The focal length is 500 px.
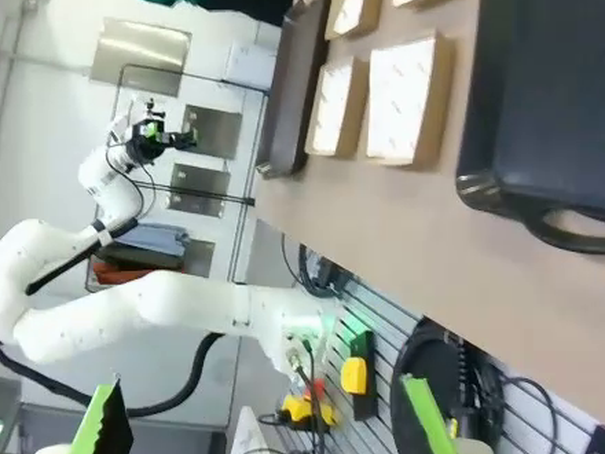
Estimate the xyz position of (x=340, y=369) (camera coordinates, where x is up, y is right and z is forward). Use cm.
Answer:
(-26.4, 7.3, 90.2)

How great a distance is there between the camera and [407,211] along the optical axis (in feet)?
1.720

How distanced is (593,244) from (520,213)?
0.075 meters

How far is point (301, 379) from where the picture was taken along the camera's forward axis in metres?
0.958

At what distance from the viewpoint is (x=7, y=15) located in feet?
10.730

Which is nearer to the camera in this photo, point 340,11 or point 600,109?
point 600,109

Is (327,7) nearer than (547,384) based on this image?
No

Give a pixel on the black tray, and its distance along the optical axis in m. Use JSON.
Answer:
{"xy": [579, 47], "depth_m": 0.309}

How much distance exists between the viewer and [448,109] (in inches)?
18.67

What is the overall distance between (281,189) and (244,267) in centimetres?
352.4

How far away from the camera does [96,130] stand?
154.17 inches

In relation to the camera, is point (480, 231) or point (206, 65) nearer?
point (480, 231)

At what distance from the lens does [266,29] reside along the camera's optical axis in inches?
164.66

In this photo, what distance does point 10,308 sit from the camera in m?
0.873

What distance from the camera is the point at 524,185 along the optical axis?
1.148ft

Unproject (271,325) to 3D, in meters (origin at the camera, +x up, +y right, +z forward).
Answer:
(-0.198, -0.061, 0.990)

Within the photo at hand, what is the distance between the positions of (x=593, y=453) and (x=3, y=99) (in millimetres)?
4481

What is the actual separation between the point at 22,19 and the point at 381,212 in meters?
4.284
